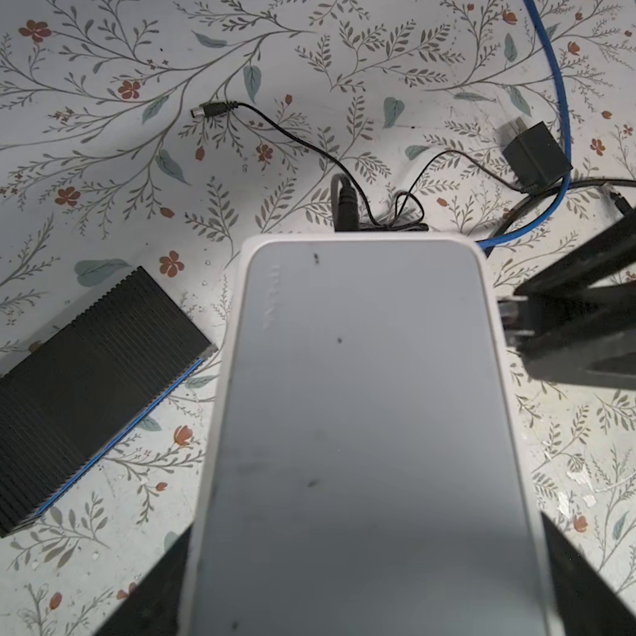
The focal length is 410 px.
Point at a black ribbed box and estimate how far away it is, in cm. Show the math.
Location: (11, 450)
Opposite edges: (31, 353), (108, 449)
Size in pixels = sqrt((108 - 31)^2 + (449 - 353)^2) = 123 px
Real size: about 6.8 cm
Distance from the camera = focal length * real size / size in pixels = 410 * 6.8 / 123 = 22.7 cm
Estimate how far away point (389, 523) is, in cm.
8.2
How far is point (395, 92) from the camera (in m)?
0.36
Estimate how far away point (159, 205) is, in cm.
29.7
